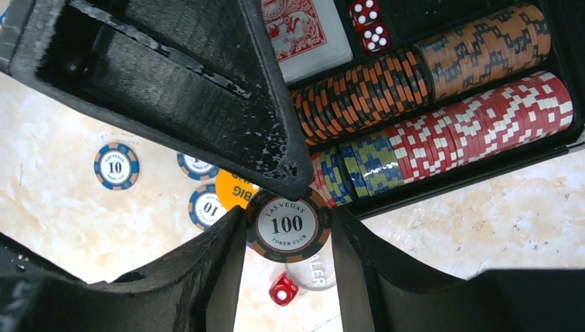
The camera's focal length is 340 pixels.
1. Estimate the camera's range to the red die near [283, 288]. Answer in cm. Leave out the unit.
25.6
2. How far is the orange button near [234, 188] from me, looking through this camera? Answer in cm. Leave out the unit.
26.2
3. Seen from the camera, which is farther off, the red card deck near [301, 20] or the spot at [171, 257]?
red card deck near [301, 20]
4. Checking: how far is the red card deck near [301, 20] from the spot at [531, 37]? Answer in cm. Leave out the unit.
13.6
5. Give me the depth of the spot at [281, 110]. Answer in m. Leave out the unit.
0.100
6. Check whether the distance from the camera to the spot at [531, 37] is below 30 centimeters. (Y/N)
Y
